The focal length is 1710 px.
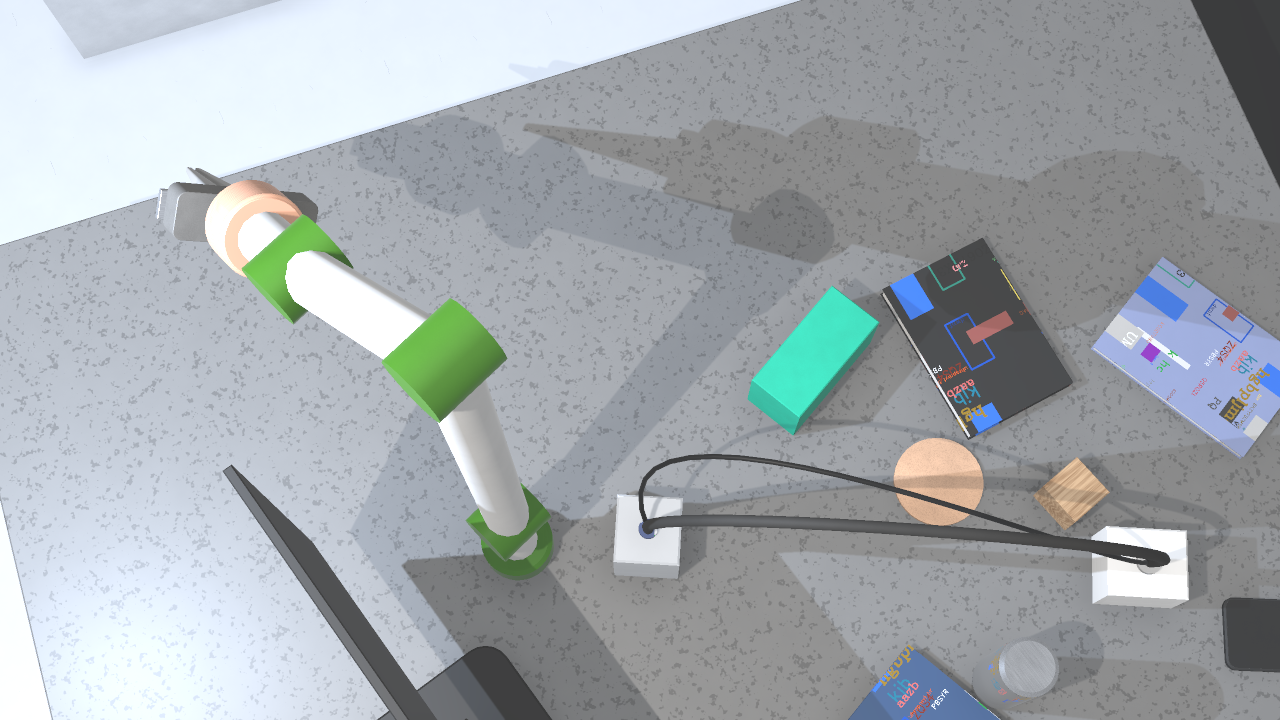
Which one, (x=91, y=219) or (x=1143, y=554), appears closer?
(x=1143, y=554)

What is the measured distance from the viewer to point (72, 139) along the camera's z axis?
280.2 cm

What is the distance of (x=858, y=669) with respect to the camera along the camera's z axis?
162.9 centimetres

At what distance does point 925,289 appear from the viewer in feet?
5.640

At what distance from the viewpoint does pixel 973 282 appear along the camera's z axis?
172.1cm

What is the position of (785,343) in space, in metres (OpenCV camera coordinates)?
(0.140, -0.016, 1.642)

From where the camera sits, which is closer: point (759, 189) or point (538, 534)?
point (538, 534)

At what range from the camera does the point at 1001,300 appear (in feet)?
5.629

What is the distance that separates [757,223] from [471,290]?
301mm

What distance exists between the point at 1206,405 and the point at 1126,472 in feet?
0.346

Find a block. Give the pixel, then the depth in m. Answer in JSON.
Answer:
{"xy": [812, 360], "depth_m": 1.637}

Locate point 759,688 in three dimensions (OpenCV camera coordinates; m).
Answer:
(0.114, 0.313, 1.624)

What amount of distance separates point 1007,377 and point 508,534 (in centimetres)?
53.7

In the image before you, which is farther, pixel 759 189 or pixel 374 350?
pixel 759 189

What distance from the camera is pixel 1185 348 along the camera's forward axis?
1708 mm

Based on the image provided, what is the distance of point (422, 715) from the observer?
4.402ft

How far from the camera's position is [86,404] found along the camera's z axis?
1702 mm

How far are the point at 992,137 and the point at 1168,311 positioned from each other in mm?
254

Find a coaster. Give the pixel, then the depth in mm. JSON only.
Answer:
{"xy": [938, 479], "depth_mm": 1676}
